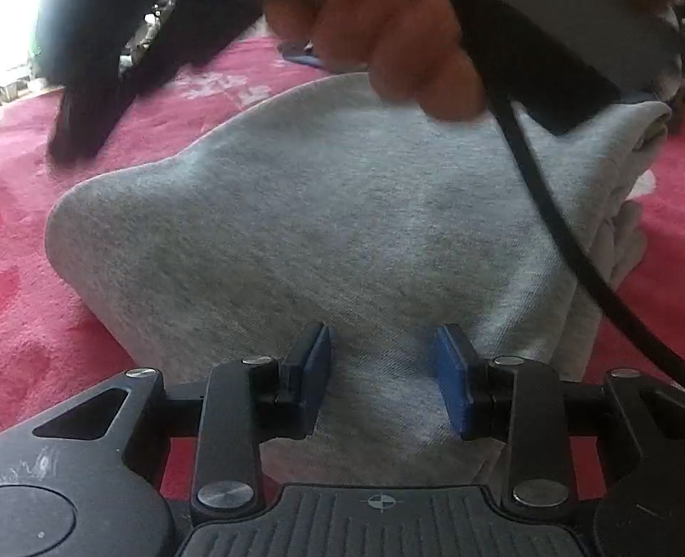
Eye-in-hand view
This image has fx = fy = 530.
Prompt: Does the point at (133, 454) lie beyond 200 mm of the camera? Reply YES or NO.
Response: NO

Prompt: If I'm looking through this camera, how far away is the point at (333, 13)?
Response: Approximately 13.2 cm.

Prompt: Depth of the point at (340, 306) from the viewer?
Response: The camera is 16.8 cm from the point at (340, 306).

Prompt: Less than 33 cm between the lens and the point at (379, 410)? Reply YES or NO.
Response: YES

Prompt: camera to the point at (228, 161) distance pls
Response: Around 23.3 cm.

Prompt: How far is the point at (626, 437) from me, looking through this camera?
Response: 7.5 cm, roughly.

